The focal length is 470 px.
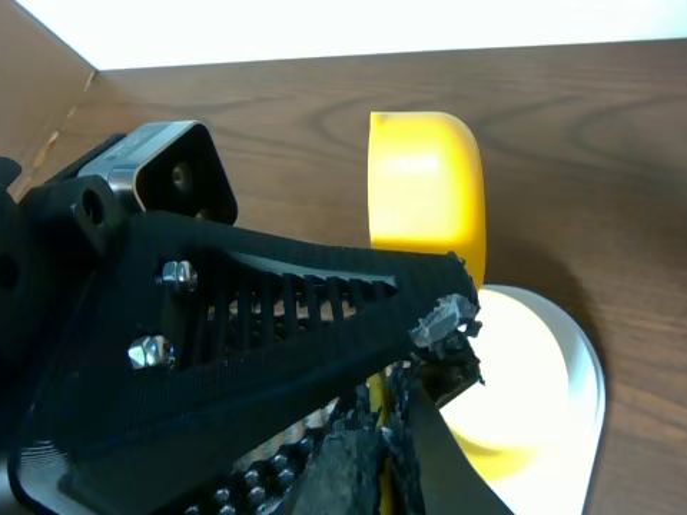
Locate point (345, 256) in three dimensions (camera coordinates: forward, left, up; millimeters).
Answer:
(104, -1, 0)

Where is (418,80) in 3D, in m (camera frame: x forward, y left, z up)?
(0.510, -0.084, 0.197)

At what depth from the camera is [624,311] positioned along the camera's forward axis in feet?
1.090

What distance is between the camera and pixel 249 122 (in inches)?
24.00

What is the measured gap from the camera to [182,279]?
97 millimetres

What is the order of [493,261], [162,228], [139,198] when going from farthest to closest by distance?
[493,261] → [139,198] → [162,228]

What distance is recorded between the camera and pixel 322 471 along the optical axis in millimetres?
65

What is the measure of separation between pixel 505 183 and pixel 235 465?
15.35 inches

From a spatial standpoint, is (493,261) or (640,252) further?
(493,261)

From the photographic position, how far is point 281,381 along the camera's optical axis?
0.078 metres

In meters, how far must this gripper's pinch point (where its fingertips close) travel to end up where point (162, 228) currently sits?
0.062

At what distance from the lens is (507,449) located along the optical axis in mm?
285

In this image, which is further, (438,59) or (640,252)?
(438,59)

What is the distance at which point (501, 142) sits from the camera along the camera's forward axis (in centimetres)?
43.4

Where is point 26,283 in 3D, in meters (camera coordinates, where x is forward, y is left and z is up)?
(0.088, 0.058, -0.005)

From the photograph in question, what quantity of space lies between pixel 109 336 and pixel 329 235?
0.402m

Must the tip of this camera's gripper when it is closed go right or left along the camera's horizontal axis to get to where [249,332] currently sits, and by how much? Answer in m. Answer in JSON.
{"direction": "left", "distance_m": 0.025}

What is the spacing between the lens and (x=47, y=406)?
0.070m

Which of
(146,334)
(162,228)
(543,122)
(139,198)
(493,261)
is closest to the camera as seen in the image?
(146,334)

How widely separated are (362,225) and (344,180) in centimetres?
6.2

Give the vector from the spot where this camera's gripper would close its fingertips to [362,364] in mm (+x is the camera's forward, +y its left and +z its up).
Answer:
(-12, 2, 15)

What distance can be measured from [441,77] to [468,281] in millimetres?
453

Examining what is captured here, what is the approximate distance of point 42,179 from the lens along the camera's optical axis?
2.546ft

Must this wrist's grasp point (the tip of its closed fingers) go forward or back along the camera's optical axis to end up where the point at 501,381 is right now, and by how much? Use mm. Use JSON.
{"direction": "forward", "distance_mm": 205}

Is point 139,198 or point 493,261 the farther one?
point 493,261

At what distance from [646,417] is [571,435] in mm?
61

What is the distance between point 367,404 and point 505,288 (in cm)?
29.2
